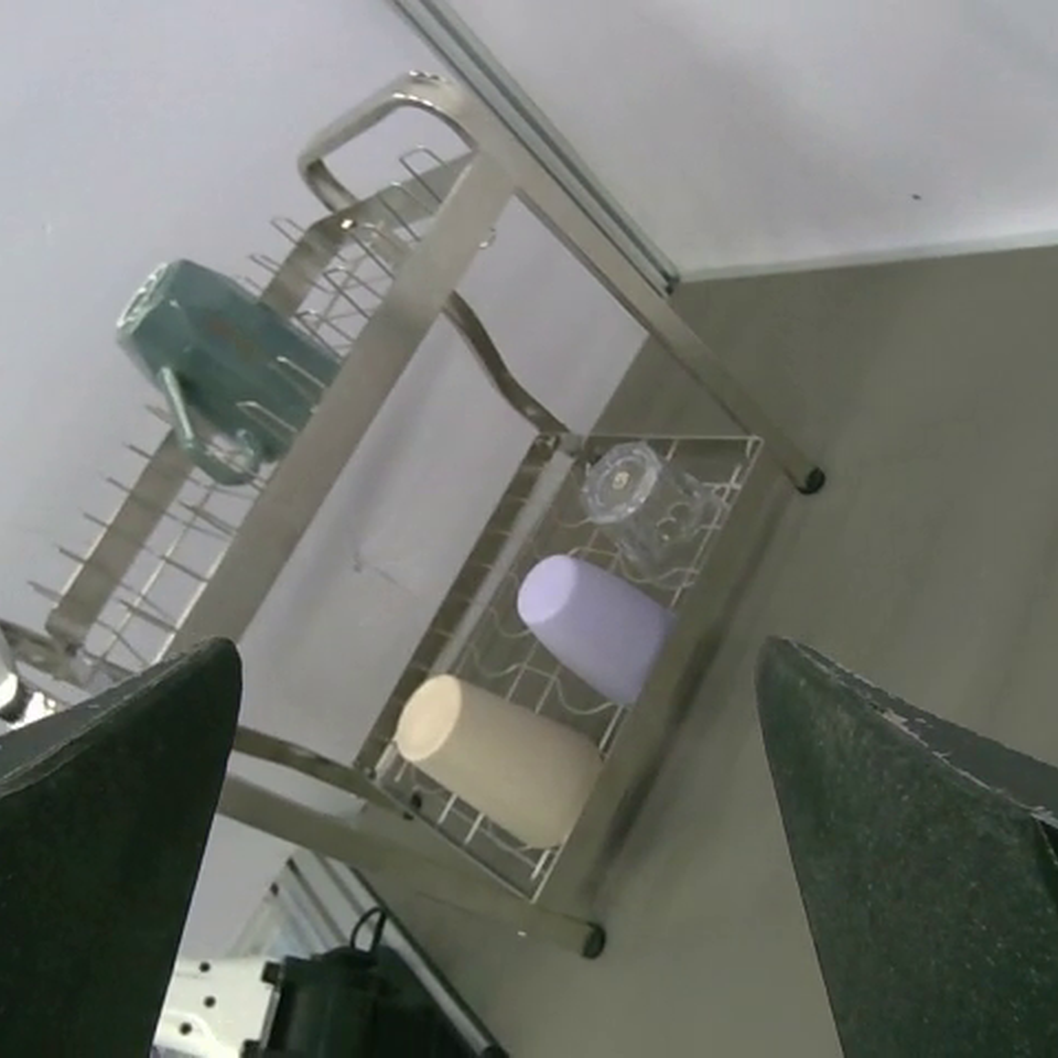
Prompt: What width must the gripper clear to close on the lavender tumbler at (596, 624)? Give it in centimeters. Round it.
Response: 7cm

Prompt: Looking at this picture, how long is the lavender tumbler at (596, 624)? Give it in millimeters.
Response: 106mm

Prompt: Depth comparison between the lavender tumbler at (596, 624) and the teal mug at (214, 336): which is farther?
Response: The lavender tumbler

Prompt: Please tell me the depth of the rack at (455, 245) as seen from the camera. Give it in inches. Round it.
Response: 19in

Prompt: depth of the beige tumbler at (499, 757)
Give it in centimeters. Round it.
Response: 55cm

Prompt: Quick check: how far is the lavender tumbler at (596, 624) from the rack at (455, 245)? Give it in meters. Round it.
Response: 0.25m

